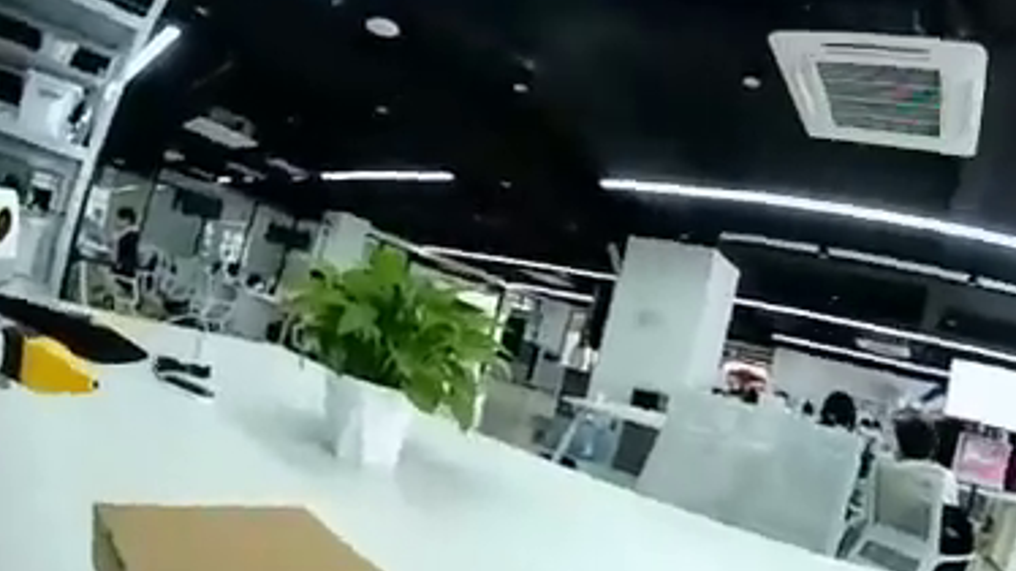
Would a 100 millimeters slot accommodate the green plant seen at [381, 322] widthwise? (yes/no) no
Tell me the distance from the camera to the green plant seen at [381, 322]. Roughly is fine. Tell me briefly. Close to 817 millimeters.
